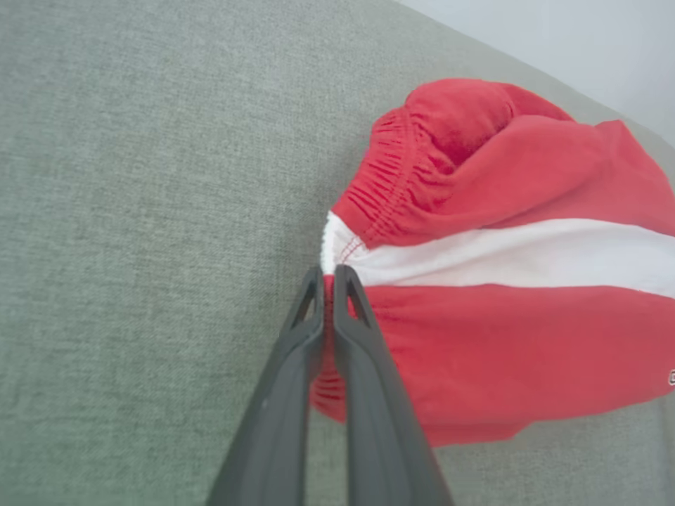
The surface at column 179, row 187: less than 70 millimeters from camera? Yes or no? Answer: No
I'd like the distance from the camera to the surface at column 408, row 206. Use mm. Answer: The camera is 137 millimeters from the surface at column 408, row 206.
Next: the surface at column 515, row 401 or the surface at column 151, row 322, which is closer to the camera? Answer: That would be the surface at column 151, row 322.
